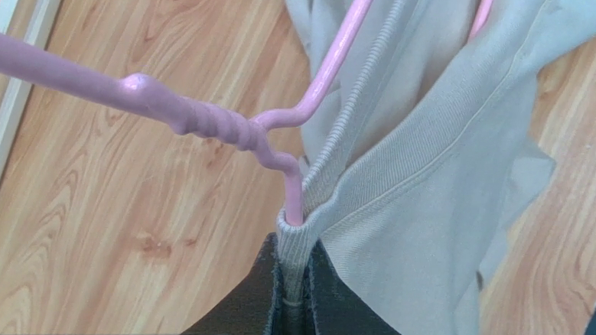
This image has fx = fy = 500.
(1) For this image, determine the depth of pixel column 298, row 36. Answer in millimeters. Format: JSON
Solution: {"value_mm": 378}
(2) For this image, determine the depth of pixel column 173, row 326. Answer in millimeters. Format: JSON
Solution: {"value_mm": 359}
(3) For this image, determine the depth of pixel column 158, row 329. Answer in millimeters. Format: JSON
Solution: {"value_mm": 362}
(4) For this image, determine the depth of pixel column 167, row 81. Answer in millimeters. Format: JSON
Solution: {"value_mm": 403}
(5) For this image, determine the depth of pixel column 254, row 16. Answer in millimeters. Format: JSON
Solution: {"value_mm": 392}
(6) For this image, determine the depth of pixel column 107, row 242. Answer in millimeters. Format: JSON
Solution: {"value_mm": 390}
